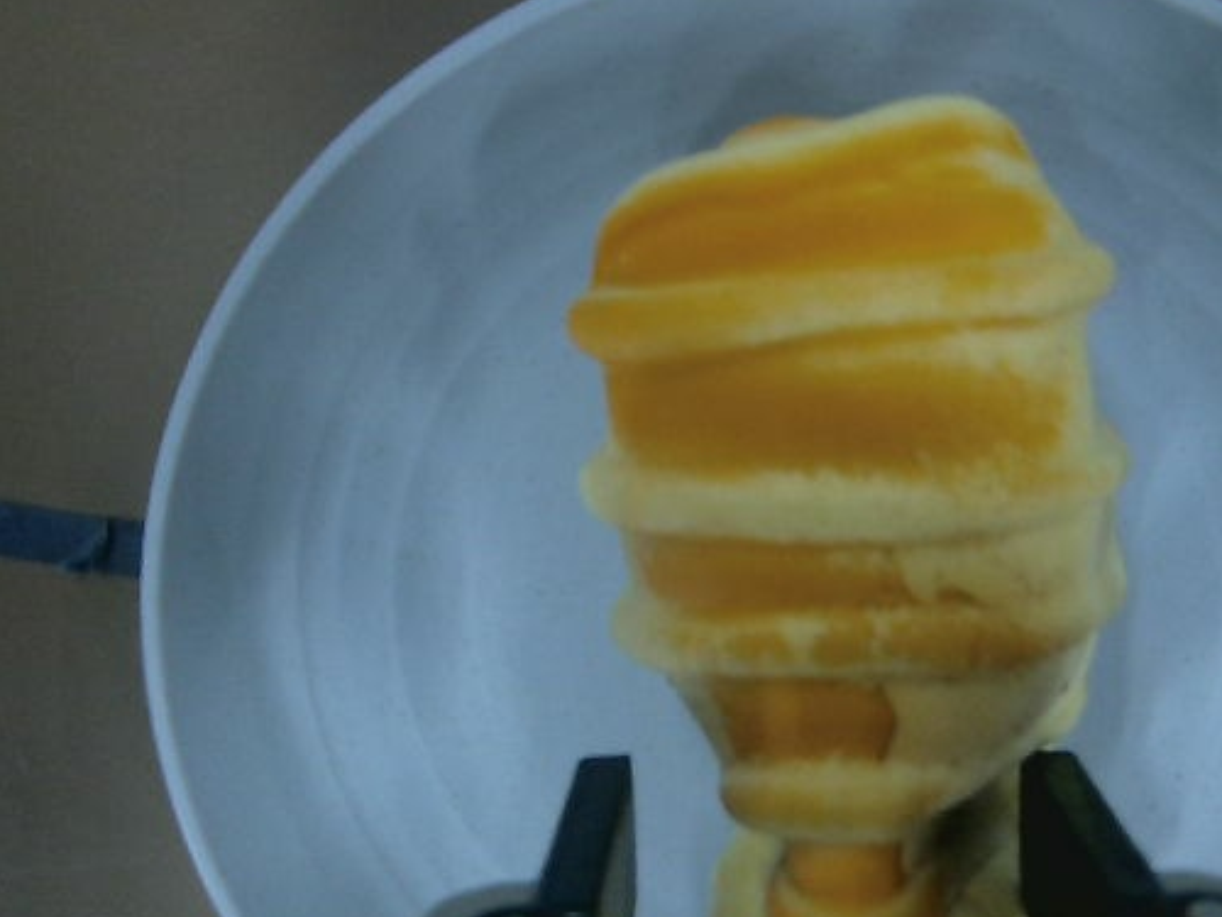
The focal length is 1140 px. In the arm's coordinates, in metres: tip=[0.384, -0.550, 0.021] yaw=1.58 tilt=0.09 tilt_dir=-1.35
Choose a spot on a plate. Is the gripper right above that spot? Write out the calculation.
Plate: pixel (384, 666)
Going straight down, the gripper lands at: (824, 812)
Offset right in the image ≈ -0.070 m
Offset up in the image ≈ 0.015 m
Image right, in the arm's axes = (cos(yaw), sin(yaw)) = (cos(1.58), sin(1.58)) = (-0.009, 1.000)
Image up, in the arm's axes = (-sin(yaw), cos(yaw)) = (-1.000, -0.009)
Move = offset right × image right + offset up × image up = -0.070 × (-0.009, 1.000) + 0.015 × (-1.000, -0.009) = (-0.014, -0.070) m
Goal = tip + move = (0.384, -0.550) + (-0.014, -0.070) = (0.370, -0.620) m
Distance to move = √((-0.014)² + (-0.070)²) = 0.071 m
Lined up (within 0.02 m)? 0.071 ≥ 0.02, so no
